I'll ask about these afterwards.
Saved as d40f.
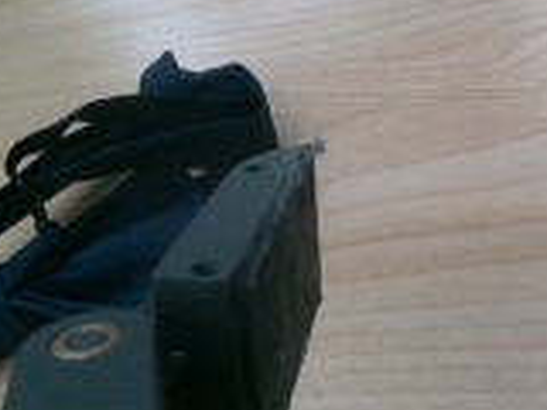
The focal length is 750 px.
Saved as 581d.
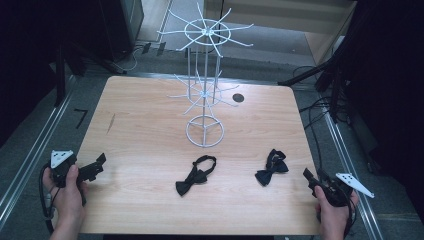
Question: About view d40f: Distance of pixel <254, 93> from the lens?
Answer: 188 mm

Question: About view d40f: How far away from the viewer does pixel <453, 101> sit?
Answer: 187 mm

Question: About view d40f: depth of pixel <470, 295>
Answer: 147 mm

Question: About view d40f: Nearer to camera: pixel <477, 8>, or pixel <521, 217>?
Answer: pixel <521, 217>

